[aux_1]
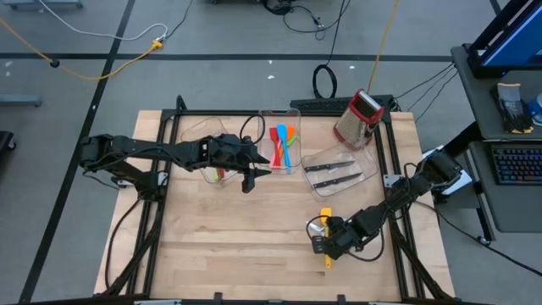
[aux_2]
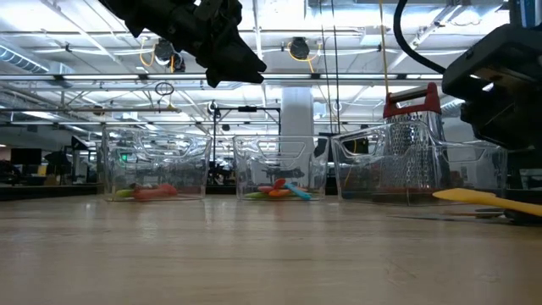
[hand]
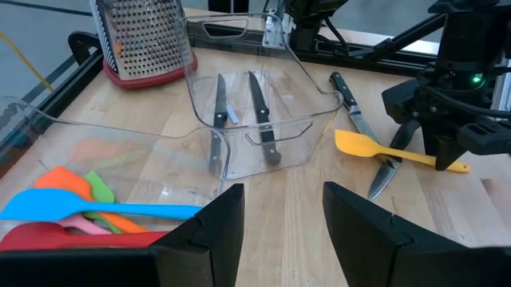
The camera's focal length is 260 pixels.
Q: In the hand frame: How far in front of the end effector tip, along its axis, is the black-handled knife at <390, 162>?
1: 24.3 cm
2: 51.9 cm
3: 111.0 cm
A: 1: 24.3 cm
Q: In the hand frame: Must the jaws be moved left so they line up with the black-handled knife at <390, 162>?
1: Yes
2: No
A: 2: No
